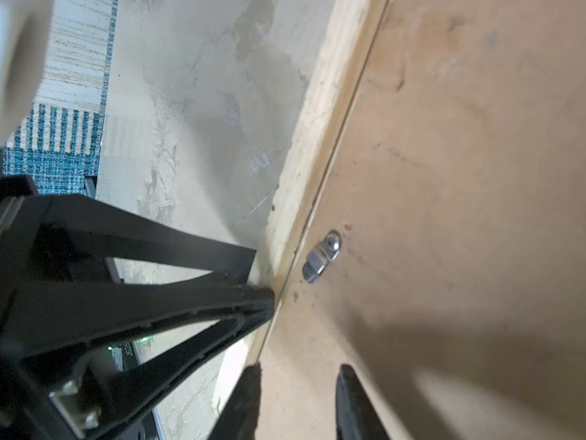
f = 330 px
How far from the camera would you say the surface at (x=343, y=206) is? ~11.9 centimeters
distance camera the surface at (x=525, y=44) ~7.2 centimeters
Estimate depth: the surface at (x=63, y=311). ~9.3 centimeters
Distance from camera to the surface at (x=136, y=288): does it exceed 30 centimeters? no
